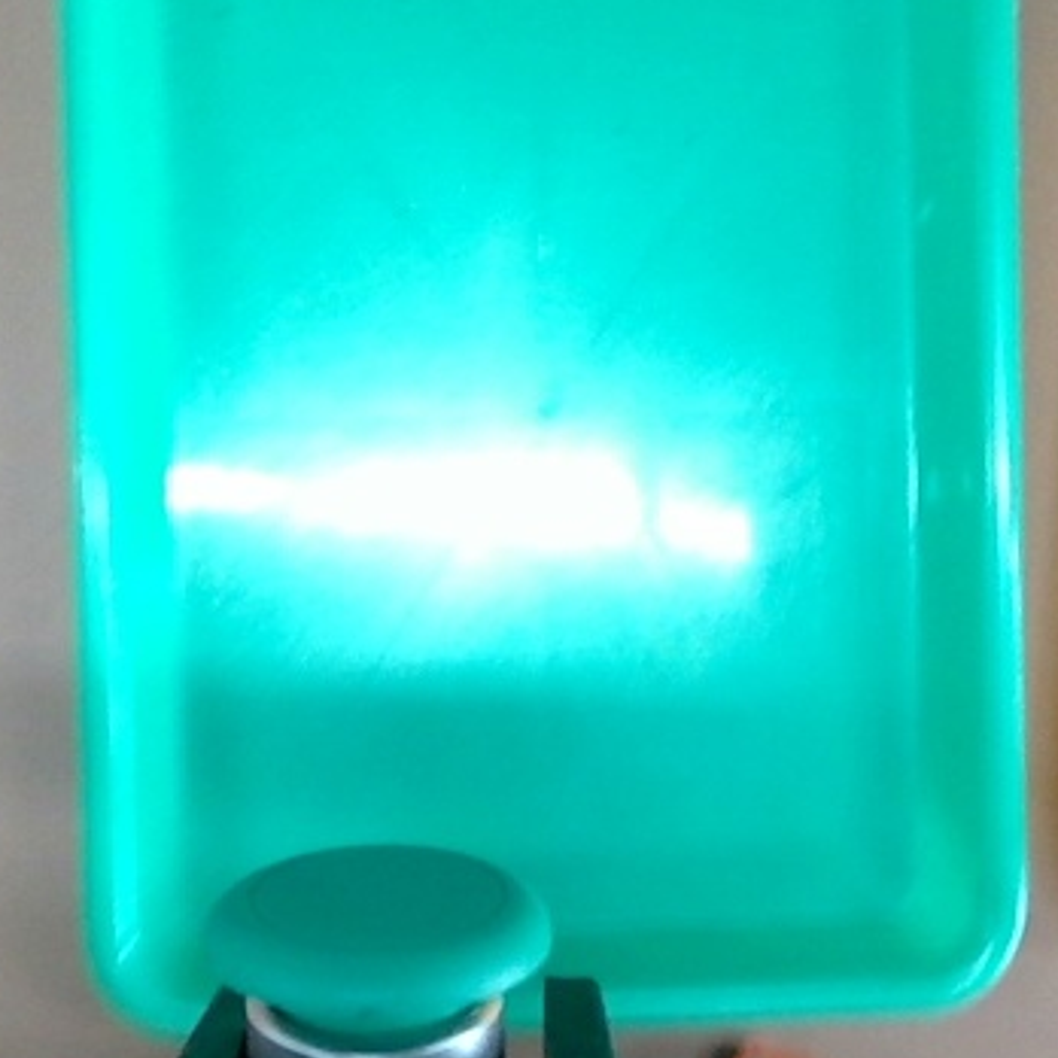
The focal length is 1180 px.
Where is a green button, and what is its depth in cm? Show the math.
Position in the image: (372, 943)
Opposite edges: (219, 973), (544, 908)
Apparent span = √((544 − 219)² + (973 − 908)²) = 331 px
Real span ≈ 3.8 cm
Depth = focal length × real span ÷ apparent span = 1180 × 3.8 ÷ 331 = 13.5 cm
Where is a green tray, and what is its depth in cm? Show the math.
Position in the image: (545, 238)
Opposite edges: (76, 458), (1015, 447)
Apparent span = √((1015 − 76)² + (458 − 447)²) = 939 px
Real span ≈ 25.0 cm
Depth = focal length × real span ÷ apparent span = 1180 × 25.0 ÷ 939 = 31.4 cm
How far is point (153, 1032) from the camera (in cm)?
33.3
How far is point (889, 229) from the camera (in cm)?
33.5
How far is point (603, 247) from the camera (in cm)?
33.2
